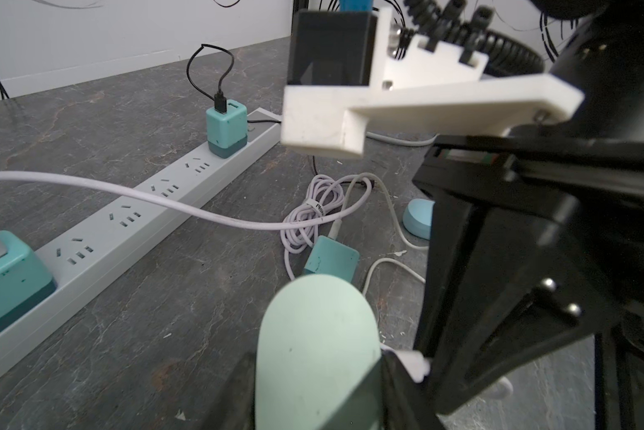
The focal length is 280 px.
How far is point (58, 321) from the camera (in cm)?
20.1
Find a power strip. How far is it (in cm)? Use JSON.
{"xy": [86, 257], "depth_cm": 21.1}
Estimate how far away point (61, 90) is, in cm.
40.6
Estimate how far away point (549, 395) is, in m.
0.226
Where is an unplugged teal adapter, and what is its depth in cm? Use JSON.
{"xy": [332, 259], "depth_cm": 24.0}
